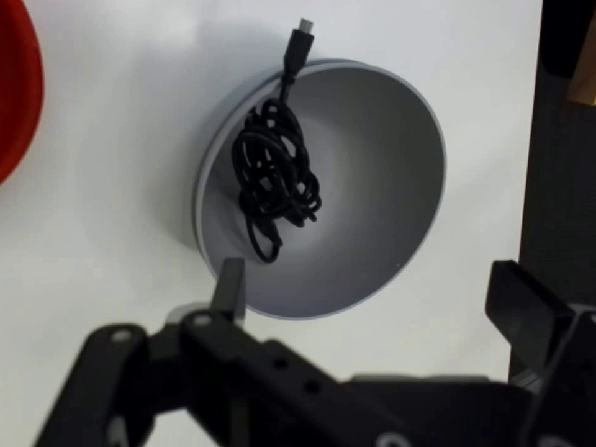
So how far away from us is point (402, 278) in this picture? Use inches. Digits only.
18.7
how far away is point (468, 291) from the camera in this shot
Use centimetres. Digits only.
53.6
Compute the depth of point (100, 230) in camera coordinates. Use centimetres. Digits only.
31.3
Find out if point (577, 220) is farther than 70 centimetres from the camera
Yes.
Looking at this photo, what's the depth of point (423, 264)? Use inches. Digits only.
18.9
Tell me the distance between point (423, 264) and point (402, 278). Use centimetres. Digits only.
2.8
